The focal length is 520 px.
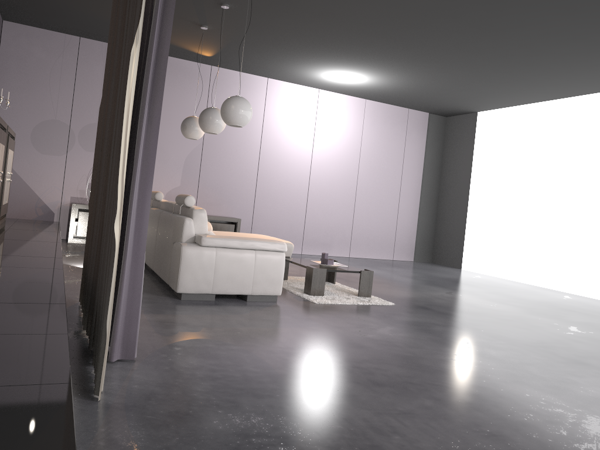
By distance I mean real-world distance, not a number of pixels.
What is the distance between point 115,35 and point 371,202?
7162 mm

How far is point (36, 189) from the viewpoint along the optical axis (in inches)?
295

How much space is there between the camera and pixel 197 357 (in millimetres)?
2790

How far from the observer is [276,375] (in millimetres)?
2631

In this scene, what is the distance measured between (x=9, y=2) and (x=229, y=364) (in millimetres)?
5968

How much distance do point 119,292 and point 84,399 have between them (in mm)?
561

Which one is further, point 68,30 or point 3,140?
point 68,30

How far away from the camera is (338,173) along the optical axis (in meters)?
9.59

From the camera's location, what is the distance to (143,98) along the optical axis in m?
2.56

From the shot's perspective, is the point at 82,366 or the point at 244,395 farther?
the point at 82,366

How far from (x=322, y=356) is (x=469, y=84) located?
614 centimetres

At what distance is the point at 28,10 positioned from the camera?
669 centimetres

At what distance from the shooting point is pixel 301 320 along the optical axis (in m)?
3.94

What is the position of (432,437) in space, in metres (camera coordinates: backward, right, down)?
(-2.08, 0.53, 0.96)

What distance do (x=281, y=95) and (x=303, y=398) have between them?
725cm

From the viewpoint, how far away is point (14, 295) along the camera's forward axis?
97.1 inches

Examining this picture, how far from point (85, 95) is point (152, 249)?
11.9 feet

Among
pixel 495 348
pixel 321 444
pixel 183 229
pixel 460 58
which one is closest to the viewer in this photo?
pixel 321 444

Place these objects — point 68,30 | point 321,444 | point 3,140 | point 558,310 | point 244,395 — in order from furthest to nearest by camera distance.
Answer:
point 68,30 > point 558,310 > point 3,140 > point 244,395 > point 321,444

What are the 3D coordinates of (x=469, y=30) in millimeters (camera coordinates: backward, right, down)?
(-5760, 1876, -1871)

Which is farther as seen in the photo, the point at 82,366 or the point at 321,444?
the point at 82,366

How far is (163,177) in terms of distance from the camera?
825 cm

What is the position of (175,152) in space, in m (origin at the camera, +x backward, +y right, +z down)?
(-8.32, -2.00, -0.76)
